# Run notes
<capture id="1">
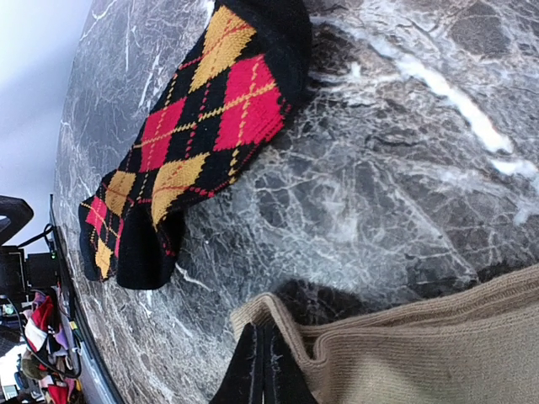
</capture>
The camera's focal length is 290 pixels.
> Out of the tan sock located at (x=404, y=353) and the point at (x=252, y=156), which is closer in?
The tan sock located at (x=404, y=353)
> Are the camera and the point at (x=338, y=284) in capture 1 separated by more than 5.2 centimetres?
Yes
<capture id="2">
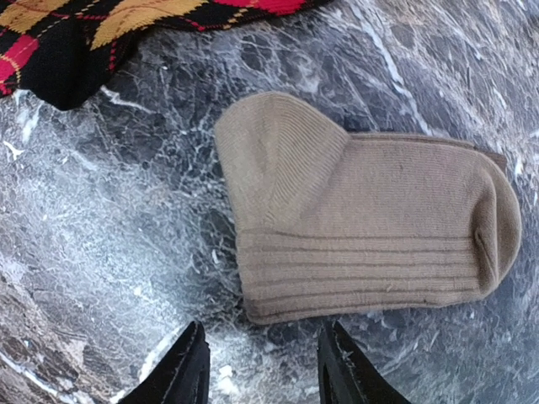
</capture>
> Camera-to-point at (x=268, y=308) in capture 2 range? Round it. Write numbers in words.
Twelve centimetres
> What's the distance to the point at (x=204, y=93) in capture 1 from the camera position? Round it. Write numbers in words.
Twelve centimetres
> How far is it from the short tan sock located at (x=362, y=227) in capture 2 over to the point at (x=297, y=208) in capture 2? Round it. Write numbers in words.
Three centimetres
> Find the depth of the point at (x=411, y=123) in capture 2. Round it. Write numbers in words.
Thirteen centimetres
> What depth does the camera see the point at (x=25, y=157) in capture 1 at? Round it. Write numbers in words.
Forty-eight centimetres
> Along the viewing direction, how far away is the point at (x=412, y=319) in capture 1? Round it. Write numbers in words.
Six centimetres
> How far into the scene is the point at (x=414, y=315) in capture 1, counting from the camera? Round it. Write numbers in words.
Six centimetres
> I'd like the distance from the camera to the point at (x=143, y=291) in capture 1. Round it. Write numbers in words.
Eighteen centimetres
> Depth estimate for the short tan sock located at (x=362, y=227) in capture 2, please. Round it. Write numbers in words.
Twelve centimetres
